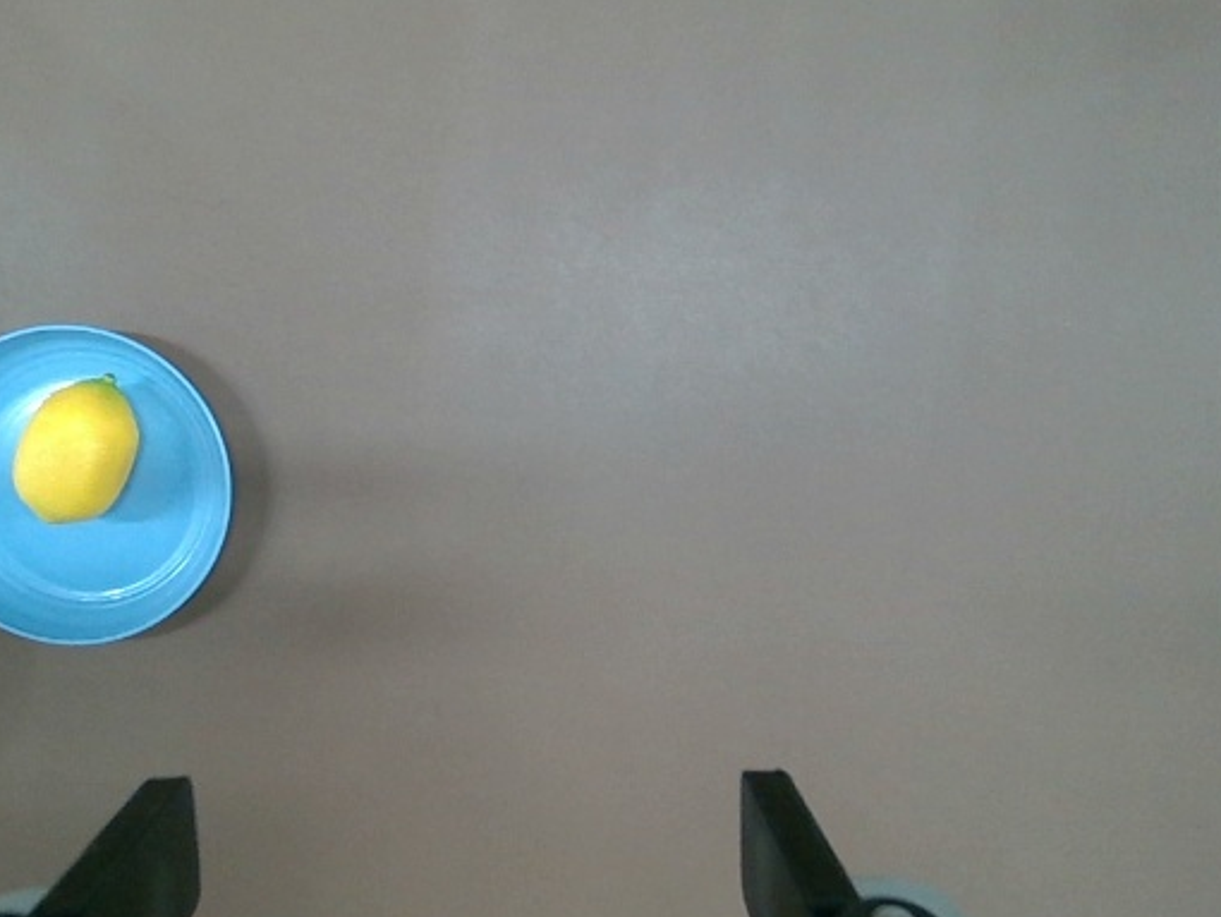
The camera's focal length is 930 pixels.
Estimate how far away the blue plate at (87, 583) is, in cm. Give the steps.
Actual size ~ 19.7 cm
Opposite edges: (69, 326), (69, 642)
Size in the image = 642 - 326 = 316 px
Depth = focal length * actual size / size in the image = 930 * 19.7 / 316 = 58.0 cm
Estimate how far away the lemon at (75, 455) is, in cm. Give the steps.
Actual size ~ 7.7 cm
Opposite edges: (59, 391), (91, 519)
Size in the image = sqrt((91 - 59)**2 + (519 - 391)**2) = 132 px
Depth = focal length * actual size / size in the image = 930 * 7.7 / 132 = 54.2 cm
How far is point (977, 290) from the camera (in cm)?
59.5
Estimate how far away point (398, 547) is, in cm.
60.1
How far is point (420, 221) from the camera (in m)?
0.58
